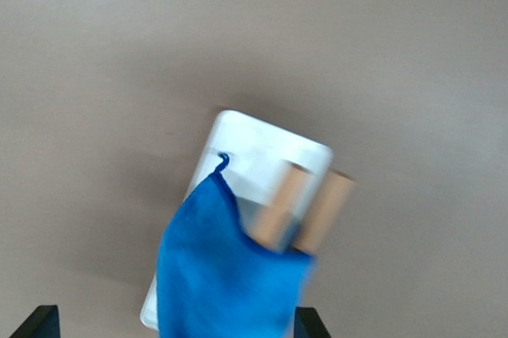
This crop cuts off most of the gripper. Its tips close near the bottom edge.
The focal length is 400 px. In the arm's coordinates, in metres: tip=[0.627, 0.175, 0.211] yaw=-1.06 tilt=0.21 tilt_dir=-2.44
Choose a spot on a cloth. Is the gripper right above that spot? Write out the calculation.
Cloth: pixel (229, 292)
Spot straight below the gripper: (180, 179)
Error right in the image ≈ 0.033 m
Error up in the image ≈ -0.040 m
Image right, in the arm's axes = (cos(yaw), sin(yaw)) = (cos(-1.06), sin(-1.06)) = (0.489, -0.872)
Image up, in the arm's axes = (-sin(yaw), cos(yaw)) = (0.872, 0.489)
Move = error right * image right + error up * image up = 0.033 * (0.489, -0.872) + (-0.040) * (0.872, 0.489) = (-0.019, -0.048) m
Goal = tip + move = (0.627, 0.175) + (-0.019, -0.048) = (0.608, 0.127) m
Length of the move = sqrt((-0.019)^2 + (-0.048)^2) = 0.052 m
Lined up (within 0.02 m)? 0.052 >= 0.02, so no
